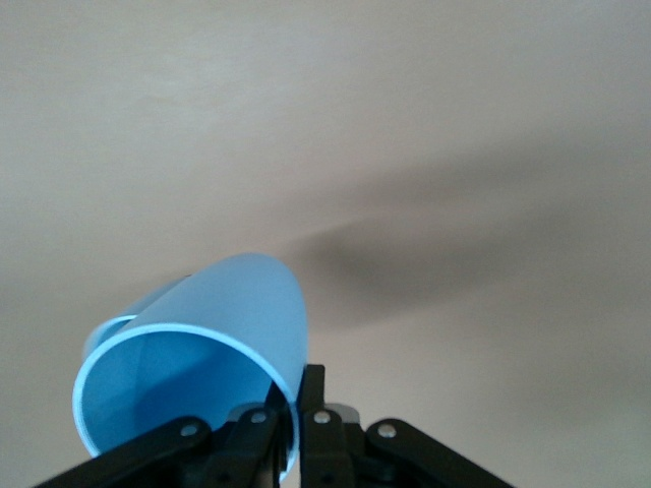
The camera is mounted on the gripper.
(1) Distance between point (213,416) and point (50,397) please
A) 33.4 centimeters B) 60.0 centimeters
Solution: A)
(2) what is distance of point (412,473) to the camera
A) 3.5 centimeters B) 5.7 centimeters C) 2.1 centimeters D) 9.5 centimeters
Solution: D)
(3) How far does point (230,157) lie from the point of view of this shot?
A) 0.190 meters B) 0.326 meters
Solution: B)
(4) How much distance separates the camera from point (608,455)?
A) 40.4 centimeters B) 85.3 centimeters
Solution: A)
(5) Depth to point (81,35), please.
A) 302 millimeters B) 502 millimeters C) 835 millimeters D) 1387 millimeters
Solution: A)
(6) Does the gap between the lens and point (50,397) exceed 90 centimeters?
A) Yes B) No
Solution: B)
